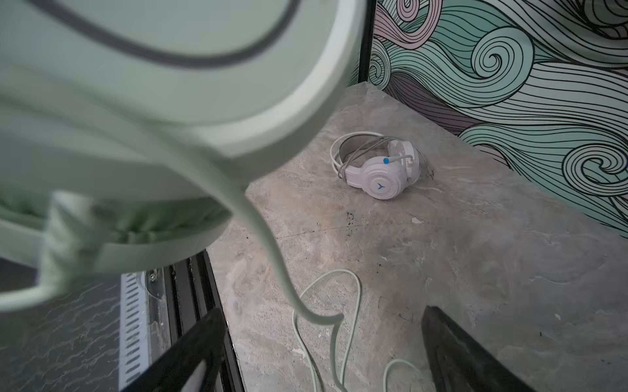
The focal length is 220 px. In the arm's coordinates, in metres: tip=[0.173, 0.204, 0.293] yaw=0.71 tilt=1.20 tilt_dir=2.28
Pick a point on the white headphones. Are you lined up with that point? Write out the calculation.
White headphones: at (384, 176)
Going straight down, the gripper lands at: (322, 378)
Gap right in the picture: about 0.131 m
Gap up in the picture: about 0.295 m
Picture right, in the arm's axes = (cos(yaw), sin(yaw)) = (cos(0.71), sin(0.71)) = (0.758, 0.652)
Picture up, in the arm's axes = (-sin(yaw), cos(yaw)) = (-0.652, 0.758)
Move = gap right * picture right + gap up * picture up = 0.131 * (0.758, 0.652) + 0.295 * (-0.652, 0.758) = (-0.093, 0.309) m
Target = tip + move = (0.173, 0.204) + (-0.093, 0.309) = (0.080, 0.513) m
Distance to move = sqrt((-0.093)^2 + 0.309^2) = 0.323 m
Lined up (within 0.02 m)? 0.323 >= 0.02, so no
